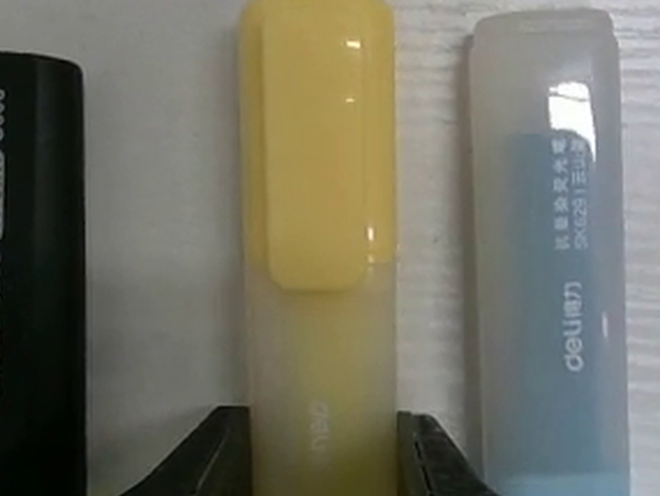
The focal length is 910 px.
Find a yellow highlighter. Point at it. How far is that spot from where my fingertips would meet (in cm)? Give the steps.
Where the fingertips would meet: pixel (326, 429), depth ≈ 14.9 cm
Yellow highlighter: pixel (317, 47), depth ≈ 13.4 cm
Ahead = object depth − fingertip depth = 13.4 − 14.9 = -1.5 cm
Right of the fingertips ≈ -0.1 cm
Down from the fingertips ≈ -5.8 cm
Total distance = √(ahead² + right² + down²) = √((-1.5)² + (-0.1)² + (-5.8)²) = 6.0 cm
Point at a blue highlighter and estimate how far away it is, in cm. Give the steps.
Pixel: (543, 65)
Opposite edges: (479, 298), (624, 294)
Size in pixels = √((624 − 479)² + (298 − 294)²) = 145 px
True size ≈ 2.3 cm
Distance from the camera = focal length × true size ÷ size in pixels = 910 × 2.3 ÷ 145 = 14.4 cm
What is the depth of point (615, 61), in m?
0.14
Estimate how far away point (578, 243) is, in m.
0.14
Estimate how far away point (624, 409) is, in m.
0.15
